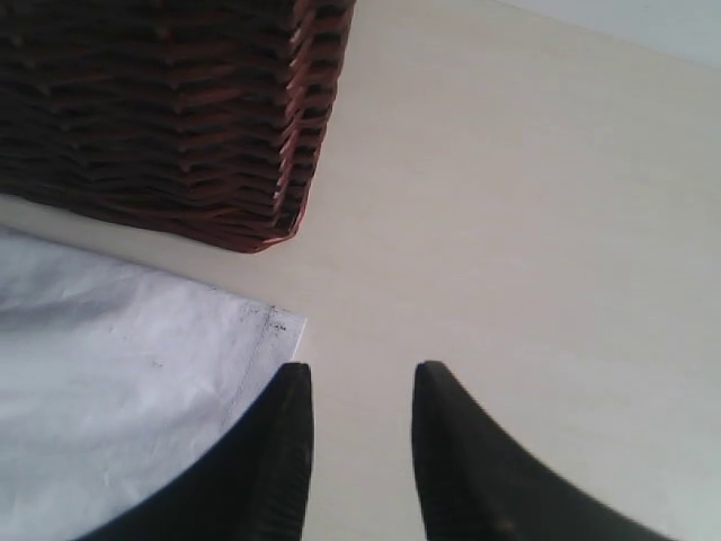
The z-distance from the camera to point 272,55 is 17.1 centimetres.
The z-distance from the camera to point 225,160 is 23.0 centimetres.
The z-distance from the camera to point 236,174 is 24.2 centimetres.
